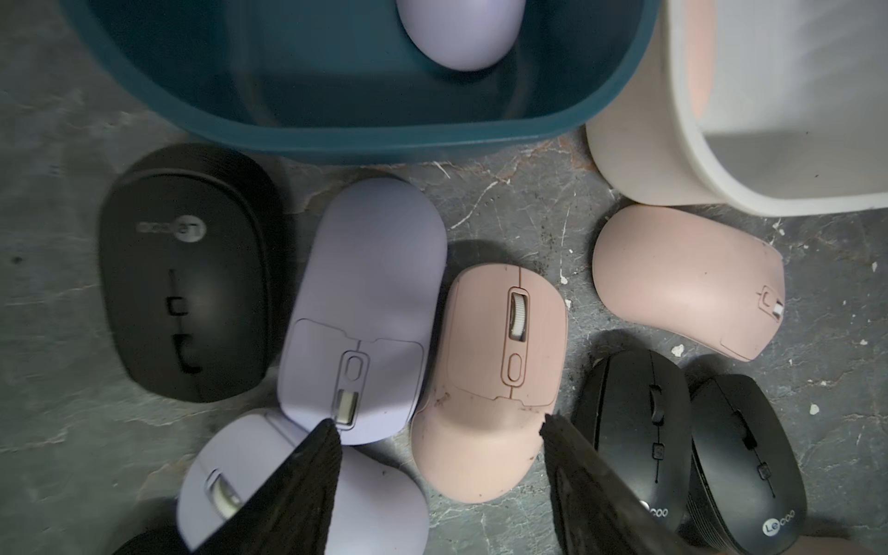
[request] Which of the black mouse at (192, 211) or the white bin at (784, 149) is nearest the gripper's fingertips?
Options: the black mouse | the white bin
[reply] the black mouse
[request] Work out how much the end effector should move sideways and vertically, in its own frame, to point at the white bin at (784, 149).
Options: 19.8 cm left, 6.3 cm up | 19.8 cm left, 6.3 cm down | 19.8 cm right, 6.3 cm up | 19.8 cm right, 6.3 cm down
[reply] 19.8 cm right, 6.3 cm up
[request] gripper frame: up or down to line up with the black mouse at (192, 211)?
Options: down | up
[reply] up
